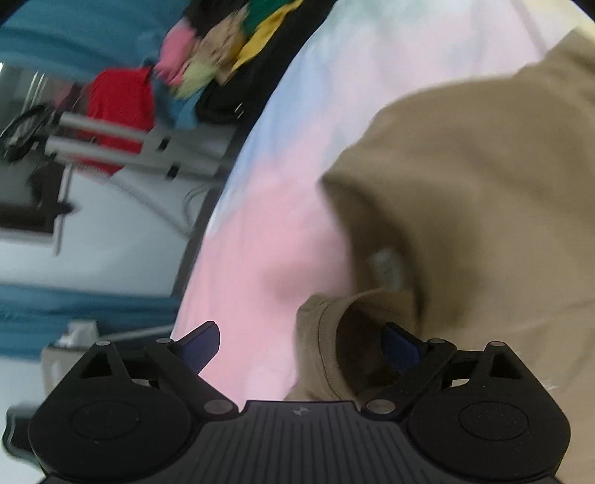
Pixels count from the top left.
Query: Depth comparison between the surface at x=411, y=420 and the surface at x=276, y=177: which is farther?
Result: surface at x=276, y=177
Query: What's the spatial distance between the surface at x=505, y=99 and the surface at x=276, y=177? (in inches)
Result: 8.7
Query: Distance of the surface at x=383, y=399 from the lens? (in inches)
Result: 2.4
Query: how far between the surface at x=116, y=314 and the surface at x=94, y=298
(in inches)
Result: 6.4
Query: Need depth of the surface at x=116, y=314 from the camera. (in inches)
Result: 52.0
Query: The surface at x=94, y=298 is how far from the camera? (in inches)
Result: 48.2
